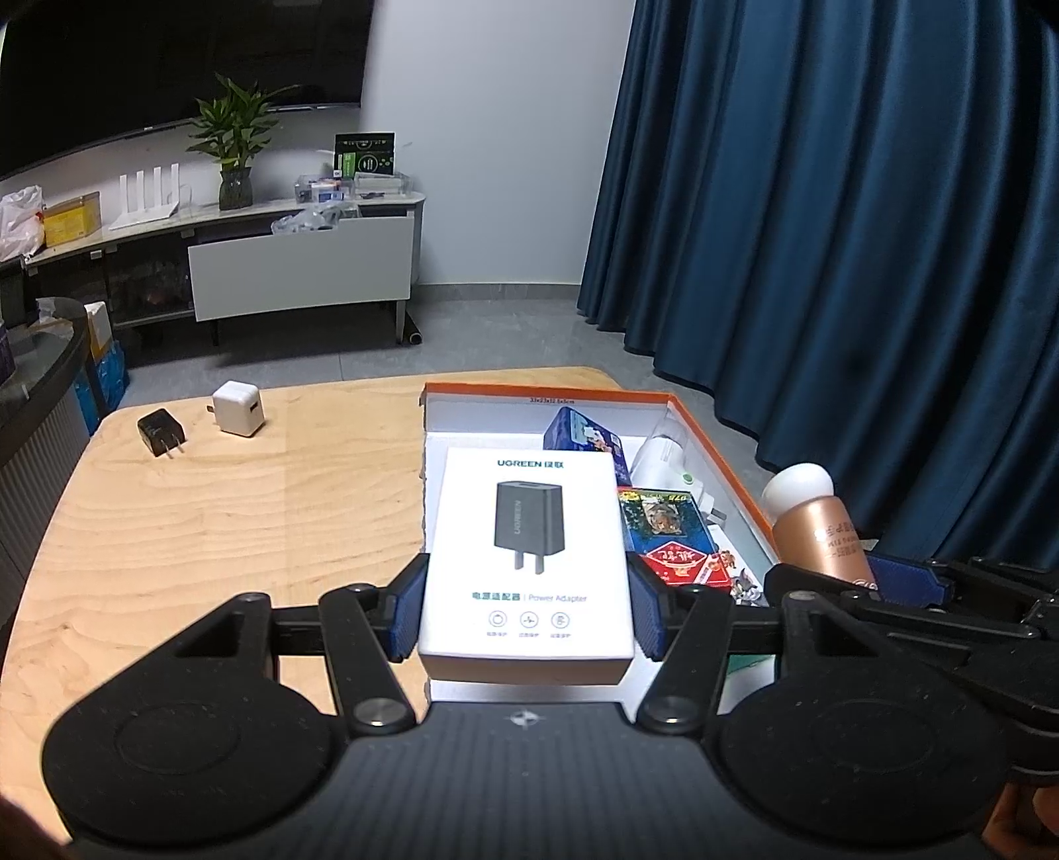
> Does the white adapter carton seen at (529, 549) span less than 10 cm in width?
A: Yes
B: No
A
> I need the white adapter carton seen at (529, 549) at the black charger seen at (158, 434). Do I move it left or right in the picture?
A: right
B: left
B
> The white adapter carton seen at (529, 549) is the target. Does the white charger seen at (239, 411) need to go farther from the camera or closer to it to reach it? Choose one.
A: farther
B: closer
B
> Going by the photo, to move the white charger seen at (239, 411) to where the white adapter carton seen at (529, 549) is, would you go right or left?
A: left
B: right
B
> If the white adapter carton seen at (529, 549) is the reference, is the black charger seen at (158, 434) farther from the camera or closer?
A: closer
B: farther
B
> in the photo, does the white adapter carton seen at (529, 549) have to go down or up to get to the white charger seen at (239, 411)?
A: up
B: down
A
